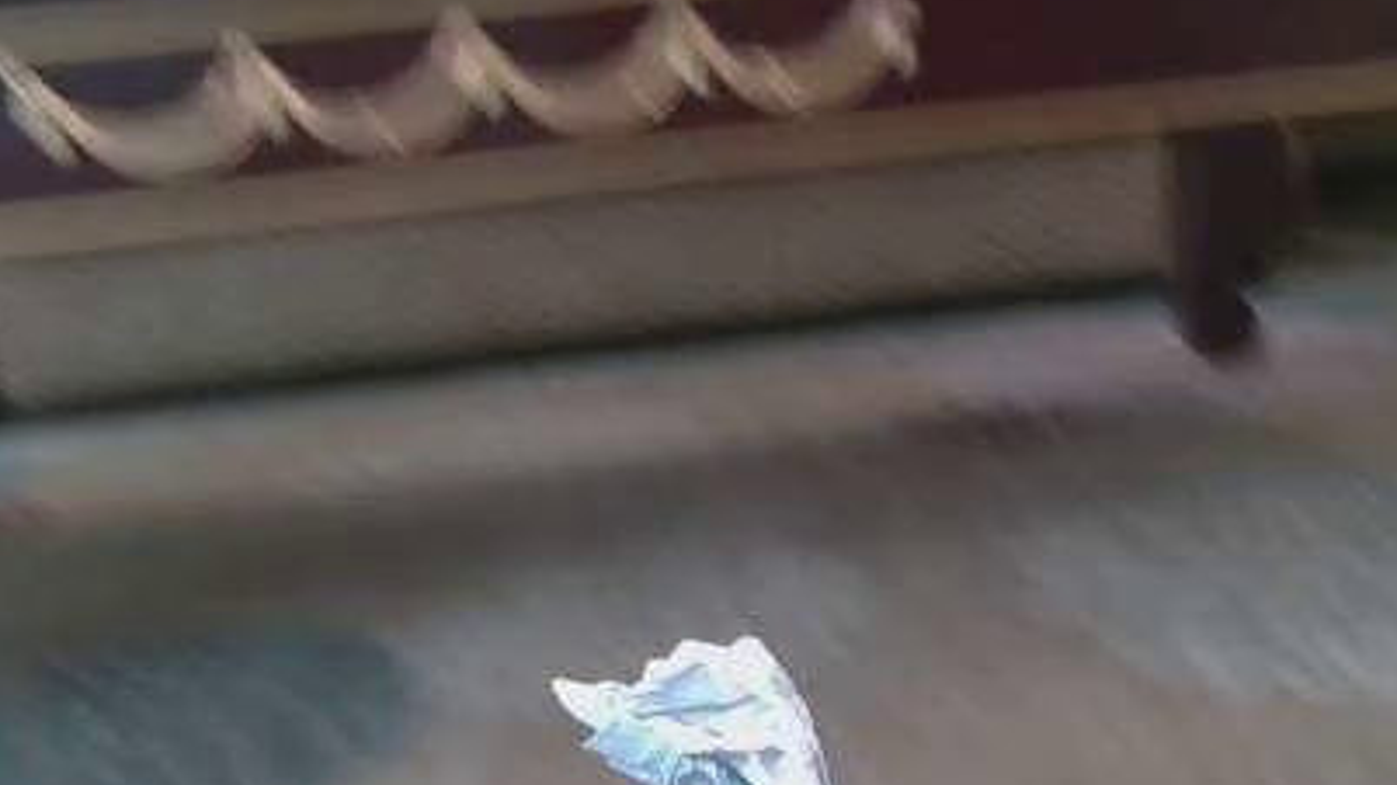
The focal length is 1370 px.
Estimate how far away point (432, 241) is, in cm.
184.0
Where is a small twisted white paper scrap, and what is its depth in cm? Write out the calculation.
Location: (244, 105)
Opposite edges: (17, 120), (917, 41)
Apparent span = √((917 - 17)² + (120 - 41)²) = 903 px
Physical span ≈ 46.0 cm
Distance = focal length × physical span / apparent span = 1370 × 46.0 / 903 = 69.8 cm
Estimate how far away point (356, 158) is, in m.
0.703
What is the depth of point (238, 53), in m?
0.676
